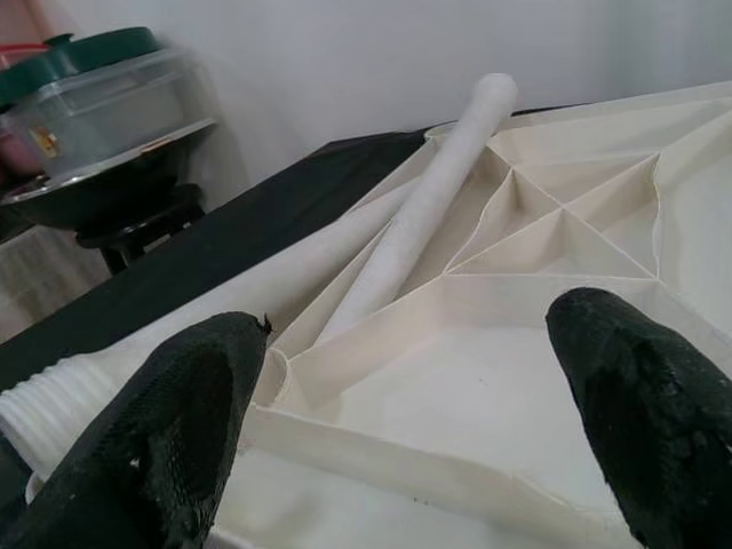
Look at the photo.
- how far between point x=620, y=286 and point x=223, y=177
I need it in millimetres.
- 947mm
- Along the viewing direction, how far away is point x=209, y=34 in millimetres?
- 843mm
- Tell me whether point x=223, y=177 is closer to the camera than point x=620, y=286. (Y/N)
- N
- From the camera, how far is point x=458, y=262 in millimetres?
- 263mm
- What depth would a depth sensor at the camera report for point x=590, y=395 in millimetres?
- 84mm
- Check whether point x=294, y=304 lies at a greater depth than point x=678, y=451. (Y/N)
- Y
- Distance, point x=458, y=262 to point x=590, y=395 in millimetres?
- 181mm
